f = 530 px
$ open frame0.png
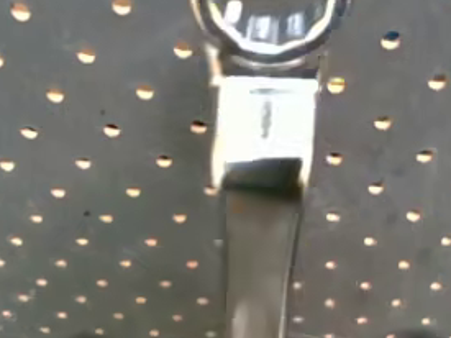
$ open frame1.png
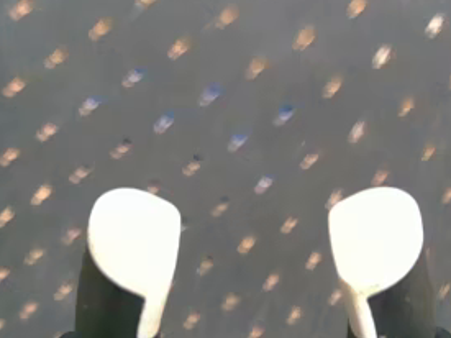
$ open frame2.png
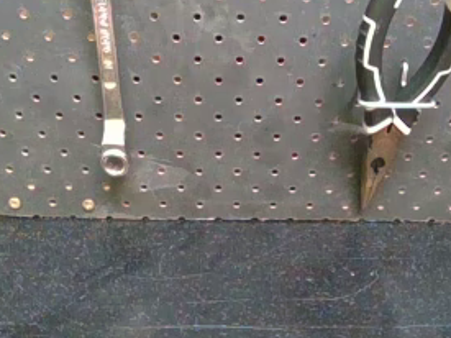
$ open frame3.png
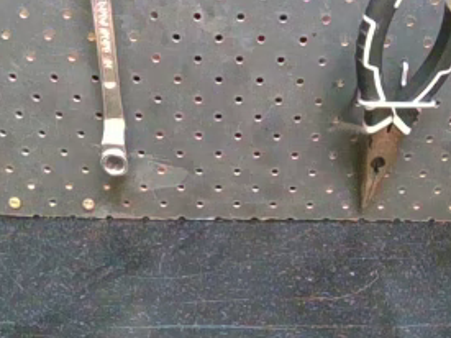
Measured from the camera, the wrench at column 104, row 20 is 30.8 cm away.
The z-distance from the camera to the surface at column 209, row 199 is 37.6 cm.
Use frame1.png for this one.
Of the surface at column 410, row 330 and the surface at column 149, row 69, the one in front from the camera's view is the surface at column 410, row 330.
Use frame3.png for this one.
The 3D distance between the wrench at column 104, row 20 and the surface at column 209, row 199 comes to 13.9 cm.
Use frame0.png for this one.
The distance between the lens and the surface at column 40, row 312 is 23.6 cm.
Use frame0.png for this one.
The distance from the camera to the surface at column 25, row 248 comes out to 20.3 cm.
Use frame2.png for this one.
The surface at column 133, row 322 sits 30.0 cm from the camera.
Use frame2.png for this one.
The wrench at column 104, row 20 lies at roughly 30.9 cm from the camera.
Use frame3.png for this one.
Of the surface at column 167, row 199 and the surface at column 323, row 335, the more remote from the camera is the surface at column 167, row 199.
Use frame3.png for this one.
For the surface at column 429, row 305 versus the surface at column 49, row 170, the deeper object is the surface at column 49, row 170.
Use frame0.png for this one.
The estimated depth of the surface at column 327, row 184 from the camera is 16.4 cm.
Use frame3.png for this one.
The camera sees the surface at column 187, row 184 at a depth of 37.1 cm.
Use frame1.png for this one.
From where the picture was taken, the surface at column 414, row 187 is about 18.6 cm away.
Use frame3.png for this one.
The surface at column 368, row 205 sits 37.8 cm from the camera.
